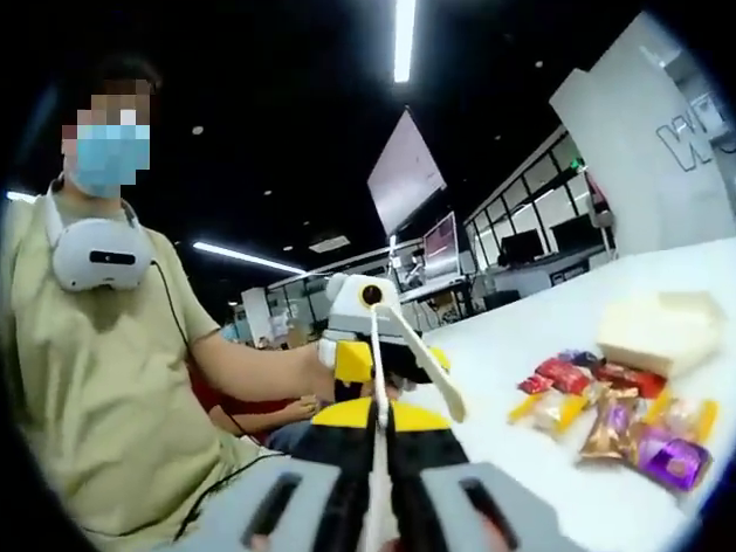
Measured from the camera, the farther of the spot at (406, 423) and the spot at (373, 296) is the spot at (373, 296).
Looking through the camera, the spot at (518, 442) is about 0.136 meters away.
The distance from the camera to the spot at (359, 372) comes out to 0.137 meters.
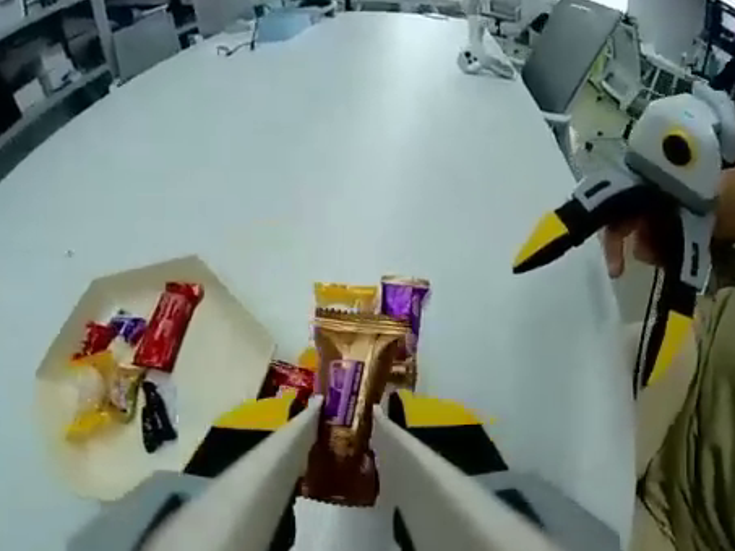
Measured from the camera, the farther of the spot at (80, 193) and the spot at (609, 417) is the spot at (80, 193).
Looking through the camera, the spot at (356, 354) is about 0.140 meters away.
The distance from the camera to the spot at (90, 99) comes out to 1.449 meters.
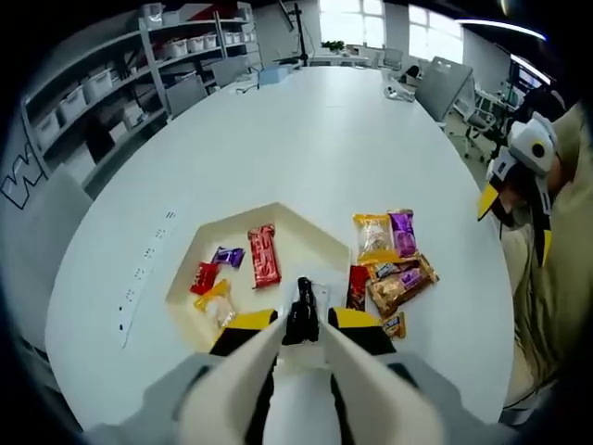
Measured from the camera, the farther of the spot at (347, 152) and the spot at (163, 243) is the spot at (347, 152).
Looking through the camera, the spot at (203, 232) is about 0.235 meters away.
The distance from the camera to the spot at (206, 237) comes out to 0.237 meters.
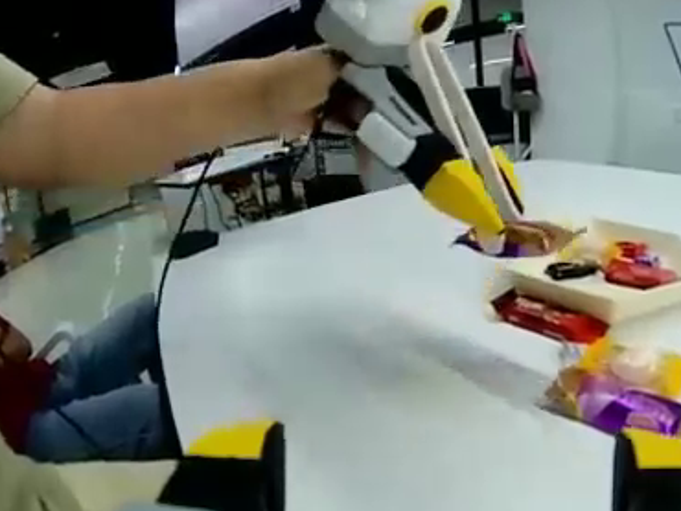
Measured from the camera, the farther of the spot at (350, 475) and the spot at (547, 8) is the spot at (547, 8).
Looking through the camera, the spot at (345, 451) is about 0.195 meters away.
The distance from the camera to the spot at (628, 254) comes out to 0.325 meters.
